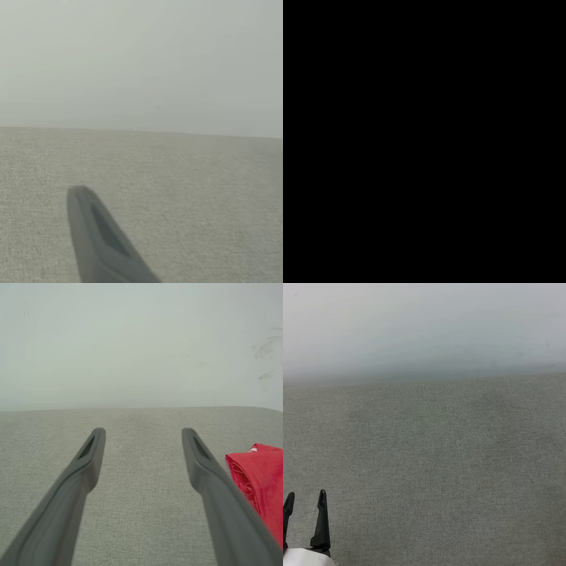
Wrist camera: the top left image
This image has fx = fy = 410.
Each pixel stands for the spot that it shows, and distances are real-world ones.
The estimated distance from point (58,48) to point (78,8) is 0.064 m.
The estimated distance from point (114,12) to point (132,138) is 0.237 m.
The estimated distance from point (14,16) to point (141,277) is 0.575 m.
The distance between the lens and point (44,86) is 0.644 m.
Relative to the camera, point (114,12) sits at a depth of 0.634 m.
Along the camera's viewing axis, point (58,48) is 0.627 m out.
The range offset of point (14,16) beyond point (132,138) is 0.093 m.
